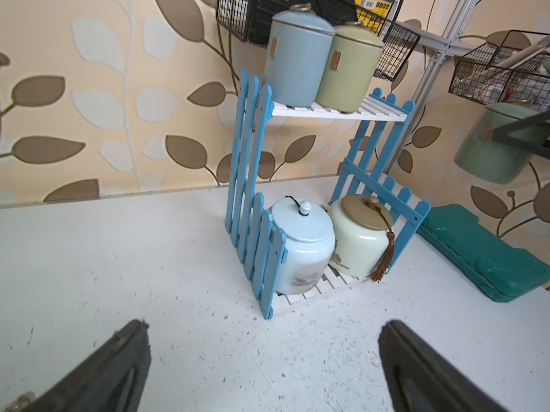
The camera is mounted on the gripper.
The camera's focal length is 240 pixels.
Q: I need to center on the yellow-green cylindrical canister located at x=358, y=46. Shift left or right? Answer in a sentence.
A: To reach the yellow-green cylindrical canister located at x=358, y=46, the hand has to go right.
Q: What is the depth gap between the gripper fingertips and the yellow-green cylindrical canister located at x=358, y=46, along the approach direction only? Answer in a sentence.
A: Only counting the approach direction, the yellow-green cylindrical canister located at x=358, y=46 is forward of the fingertip plane by 292 mm.
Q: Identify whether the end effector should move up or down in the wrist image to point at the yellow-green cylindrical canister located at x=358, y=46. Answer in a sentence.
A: The gripper, to aim squarely at the yellow-green cylindrical canister located at x=358, y=46, must move in the image up.
